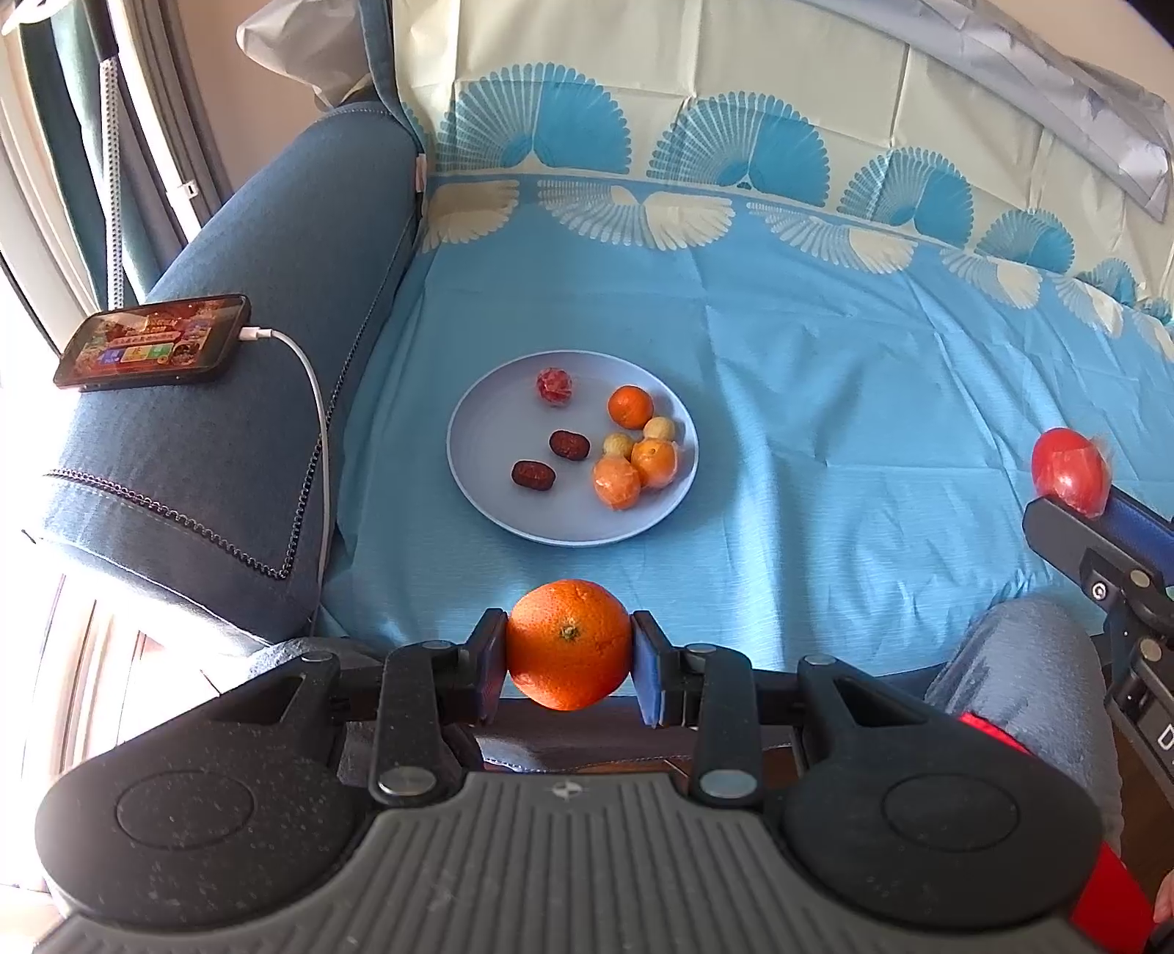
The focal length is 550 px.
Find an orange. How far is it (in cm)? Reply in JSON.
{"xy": [569, 644], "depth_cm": 13.2}
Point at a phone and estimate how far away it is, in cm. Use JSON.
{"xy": [155, 351], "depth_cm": 28.1}
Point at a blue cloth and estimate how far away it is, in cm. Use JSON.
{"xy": [844, 412], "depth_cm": 48.3}
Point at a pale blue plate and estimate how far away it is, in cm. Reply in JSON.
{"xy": [500, 500], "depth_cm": 40.9}
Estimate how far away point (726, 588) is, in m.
0.385
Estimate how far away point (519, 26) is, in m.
0.504
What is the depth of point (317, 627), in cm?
35.4
